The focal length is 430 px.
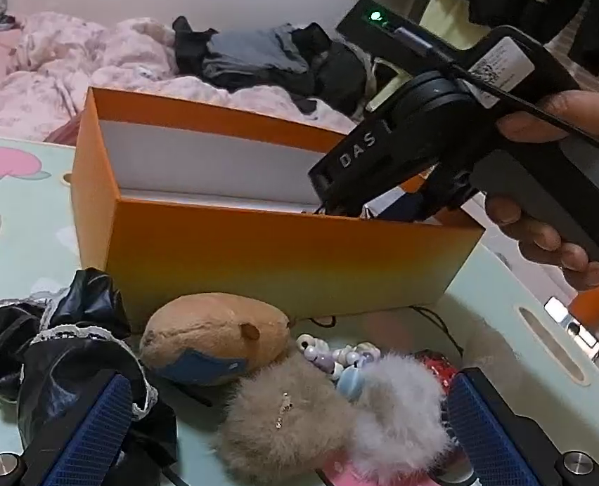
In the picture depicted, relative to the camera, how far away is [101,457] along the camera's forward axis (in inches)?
3.18

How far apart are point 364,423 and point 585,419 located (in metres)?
0.204

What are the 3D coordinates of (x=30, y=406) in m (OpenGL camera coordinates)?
(-0.070, -0.042, -0.091)

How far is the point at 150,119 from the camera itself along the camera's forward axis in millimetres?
238

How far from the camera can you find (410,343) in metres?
0.234

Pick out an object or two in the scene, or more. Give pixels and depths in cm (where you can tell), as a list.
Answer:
- brown plush (213, 332): 12.7 cm
- orange box (290, 262): 17.8 cm
- white pompom (399, 427): 14.4 cm
- tan pompom (280, 427): 12.3 cm
- black lace cloth (65, 374)

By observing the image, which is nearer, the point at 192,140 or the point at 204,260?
the point at 204,260

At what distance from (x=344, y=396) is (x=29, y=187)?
20.0 centimetres

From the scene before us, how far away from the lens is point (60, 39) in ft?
2.454

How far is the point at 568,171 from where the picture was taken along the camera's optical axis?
0.173 meters

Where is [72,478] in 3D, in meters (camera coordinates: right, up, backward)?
(-0.044, -0.046, -0.067)

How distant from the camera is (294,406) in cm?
13.3

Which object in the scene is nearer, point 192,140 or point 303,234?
point 303,234

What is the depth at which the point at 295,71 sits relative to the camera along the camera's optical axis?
1048 millimetres

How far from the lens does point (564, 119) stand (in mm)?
158

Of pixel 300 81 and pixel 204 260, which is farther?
pixel 300 81

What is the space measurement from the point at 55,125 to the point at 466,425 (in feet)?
1.860

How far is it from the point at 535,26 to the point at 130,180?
85.6 cm
